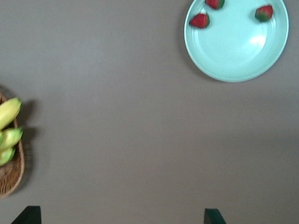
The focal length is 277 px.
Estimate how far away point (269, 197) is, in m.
0.607
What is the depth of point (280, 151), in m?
0.589
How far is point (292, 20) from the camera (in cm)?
54.5
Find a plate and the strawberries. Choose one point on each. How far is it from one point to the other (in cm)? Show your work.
Plate: at (238, 50), depth ≈ 56.0 cm
Strawberries: at (198, 21), depth ≈ 53.7 cm
Difference across the image ≈ 10.0 cm
Depth difference = 56.0 − 53.7 = 2.3 cm
Distance = √(difference across the image² + depth difference²) = √(10.0² + 2.3²) = 10.3 cm
